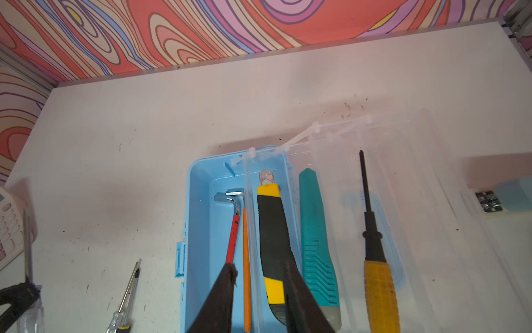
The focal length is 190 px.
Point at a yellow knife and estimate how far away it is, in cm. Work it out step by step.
Location: (273, 245)
Edge pixels: (260, 249), (289, 244)
Span in the image = √((289 − 260)² + (249 − 244)²) = 29 px
True span ≈ 3.4 cm
Distance = focal length × true span ÷ span in the image = 190 × 3.4 ÷ 29 = 22.3 cm
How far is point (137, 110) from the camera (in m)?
0.465
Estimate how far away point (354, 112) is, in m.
0.354
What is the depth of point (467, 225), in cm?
26.1
